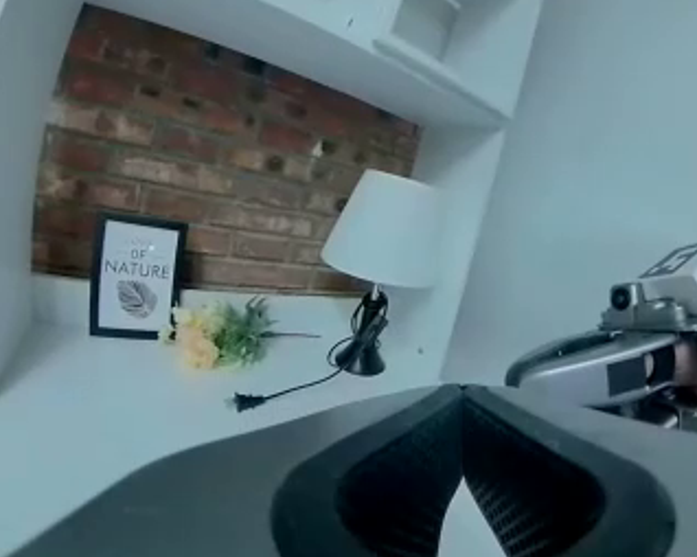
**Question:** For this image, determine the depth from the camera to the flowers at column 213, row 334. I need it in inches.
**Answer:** It's 21 in away.

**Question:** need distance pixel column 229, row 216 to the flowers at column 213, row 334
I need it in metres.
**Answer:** It's about 0.24 m.

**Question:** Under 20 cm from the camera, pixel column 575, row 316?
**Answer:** no

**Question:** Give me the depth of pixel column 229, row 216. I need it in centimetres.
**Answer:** Close to 67 cm.

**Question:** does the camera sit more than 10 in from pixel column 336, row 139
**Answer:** yes

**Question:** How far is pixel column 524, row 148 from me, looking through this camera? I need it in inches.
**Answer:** The depth is 22 in.

